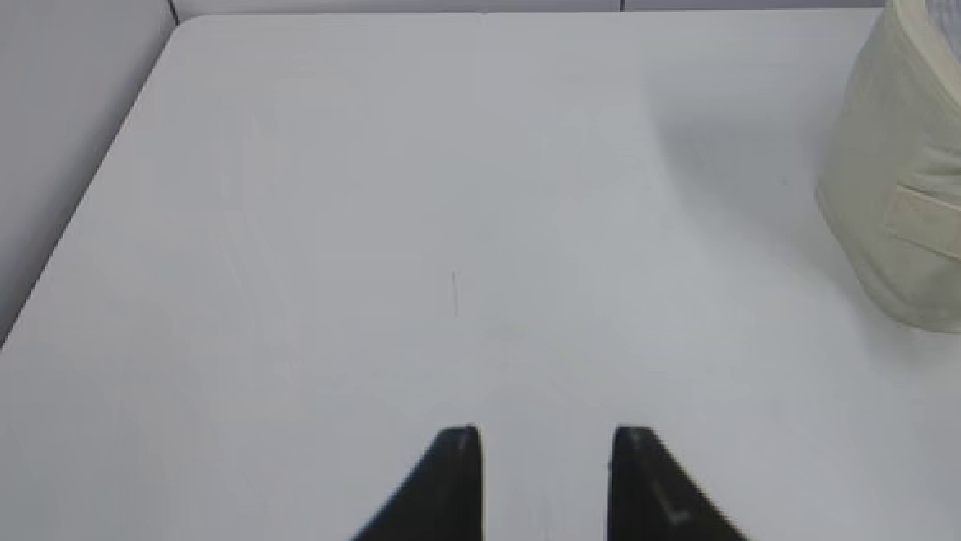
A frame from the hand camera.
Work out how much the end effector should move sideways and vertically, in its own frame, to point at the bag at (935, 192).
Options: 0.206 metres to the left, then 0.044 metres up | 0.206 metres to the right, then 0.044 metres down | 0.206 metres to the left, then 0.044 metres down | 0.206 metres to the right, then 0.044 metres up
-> 0.206 metres to the right, then 0.044 metres down
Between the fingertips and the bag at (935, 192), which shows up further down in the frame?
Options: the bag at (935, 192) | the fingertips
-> the fingertips
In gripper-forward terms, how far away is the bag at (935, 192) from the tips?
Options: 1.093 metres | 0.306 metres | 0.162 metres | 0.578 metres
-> 0.306 metres
